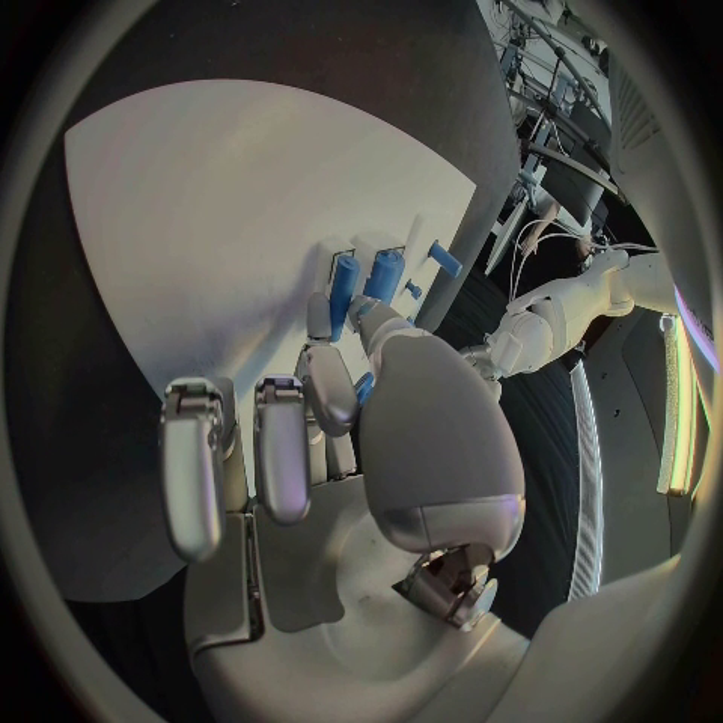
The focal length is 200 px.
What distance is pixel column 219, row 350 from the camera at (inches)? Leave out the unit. 4.0
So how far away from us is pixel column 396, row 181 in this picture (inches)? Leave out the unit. 5.1
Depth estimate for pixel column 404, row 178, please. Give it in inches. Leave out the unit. 5.2
